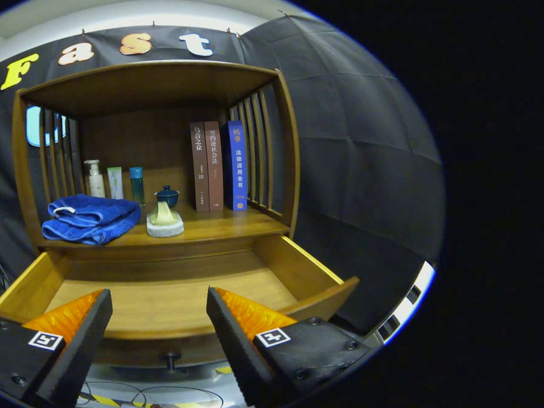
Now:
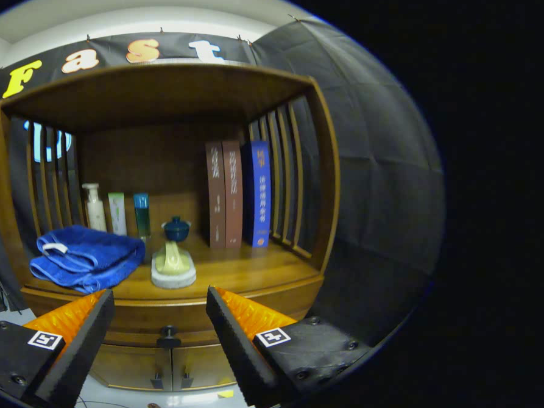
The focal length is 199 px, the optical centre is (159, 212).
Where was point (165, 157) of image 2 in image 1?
[156, 136]
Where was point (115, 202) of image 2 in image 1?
[113, 175]
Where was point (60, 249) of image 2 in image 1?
[69, 210]
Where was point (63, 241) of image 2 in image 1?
[70, 205]
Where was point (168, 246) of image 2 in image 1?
[160, 204]
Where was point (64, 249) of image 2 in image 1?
[73, 210]
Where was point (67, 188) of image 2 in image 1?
[71, 166]
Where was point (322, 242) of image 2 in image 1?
[290, 204]
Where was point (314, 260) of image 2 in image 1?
[285, 219]
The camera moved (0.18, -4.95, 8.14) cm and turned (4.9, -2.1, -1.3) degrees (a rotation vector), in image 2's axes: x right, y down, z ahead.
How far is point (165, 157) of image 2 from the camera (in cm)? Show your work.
Same point in image 1: (156, 136)
Lens distortion: too large to triangulate
Depth ≈ 56.9 cm
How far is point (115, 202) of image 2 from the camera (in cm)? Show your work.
Same point in image 1: (113, 175)
Lens distortion: too large to triangulate
Depth ≈ 51.4 cm
